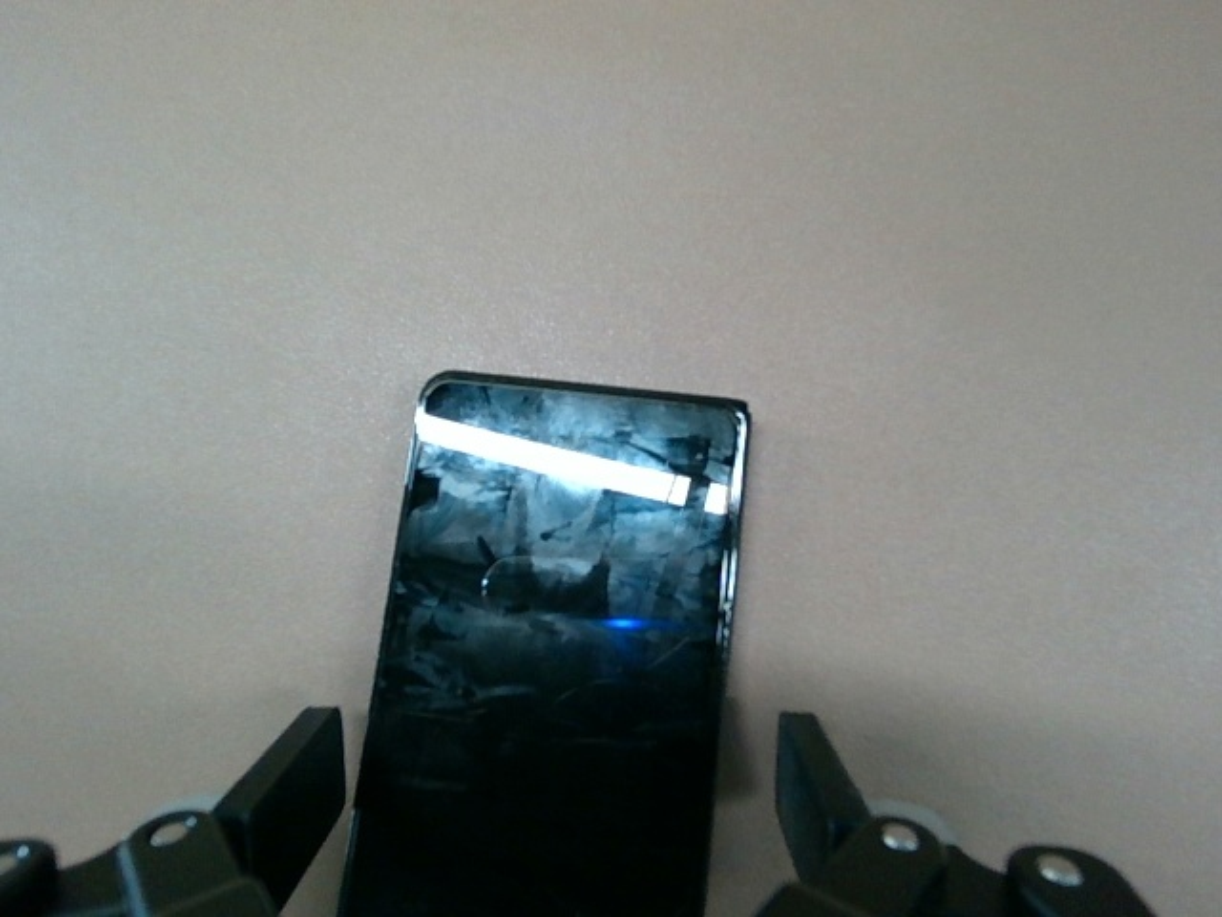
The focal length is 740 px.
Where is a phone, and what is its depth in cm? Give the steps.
Position in the image: (541, 755)
Edges: (382, 642), (722, 676)
Apparent size = √((722 - 382)² + (676 - 642)²) = 342 px
True size ≈ 7.0 cm
Depth = focal length · true size / apparent size = 740 · 7.0 / 342 = 15.1 cm
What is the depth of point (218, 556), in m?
0.17
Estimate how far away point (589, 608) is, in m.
0.15
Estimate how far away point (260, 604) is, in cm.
16.5
